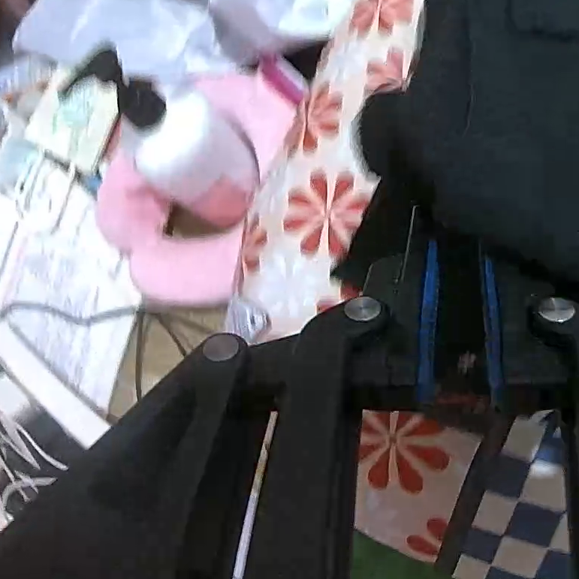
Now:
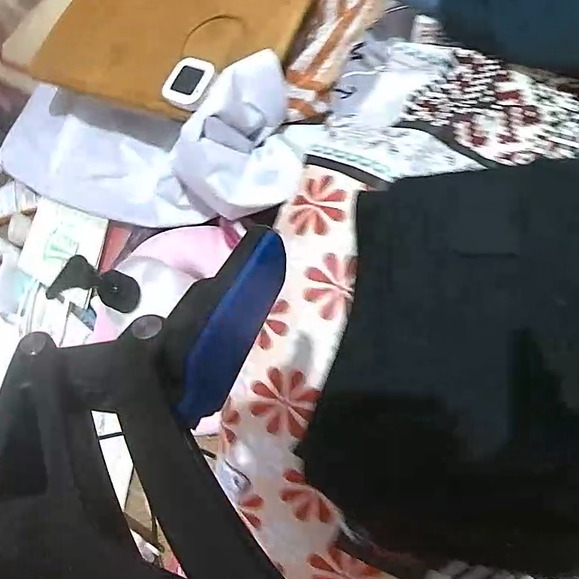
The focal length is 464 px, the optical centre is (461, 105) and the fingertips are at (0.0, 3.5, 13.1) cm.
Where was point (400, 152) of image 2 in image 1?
out of view
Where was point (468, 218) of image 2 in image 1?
[550, 5]
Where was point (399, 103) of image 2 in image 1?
out of view
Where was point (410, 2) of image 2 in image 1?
out of view
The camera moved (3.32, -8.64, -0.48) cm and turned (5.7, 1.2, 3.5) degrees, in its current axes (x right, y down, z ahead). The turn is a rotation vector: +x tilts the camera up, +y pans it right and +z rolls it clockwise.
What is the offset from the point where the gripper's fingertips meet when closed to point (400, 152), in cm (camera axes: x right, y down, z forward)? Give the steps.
Same point in image 1: out of view, so can't triangulate
Estimated depth ~ 28.4 cm
Right of the camera = (x - centre x) * depth / focal length = (400 - 461) * 28.4 / 464 = -3.7 cm
Down from the camera = (y - centre y) * depth / focal length = (152 - 105) * 28.4 / 464 = 2.9 cm
Offset = (right, down, depth) - fingertips = (-3.7, 2.9, 28.4) - (0.0, 3.5, 13.1) = (-3.7, -0.6, 15.3) cm
Between the fingers? no
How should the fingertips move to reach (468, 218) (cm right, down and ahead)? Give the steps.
Same point in image 1: (550, 5)
Lens distortion: small
Corrected for the turn = (550, 5) rotated by (-5.7, -1.2, -3.5) degrees = (534, 48)
Shift in y = 48 - 218 = -170 px
Pixels from centre = 48 - 105 = -57 px
Depth = (focal length * move down - pixels from centre * move ahead) / shift = (464 * (-8.64) - (-57) * (-0.48)) / (-170) = (-4008.96 - 27.36) / (-170) = -4036.32 / (-170) = 23.7 cm
Right of the camera = (x - centre x) * depth / focal length = (468 - 461) * 23.7 / 464 = 0.4 cm
Down from the camera = (y - centre y) * depth / focal length = (218 - 105) * 23.7 / 464 = 5.8 cm
Offset = (right, down, depth) - fingertips = (0.4, 5.8, 23.7) - (0.0, 3.5, 13.1) = (0.4, 2.3, 10.6) cm
Between the fingers? no
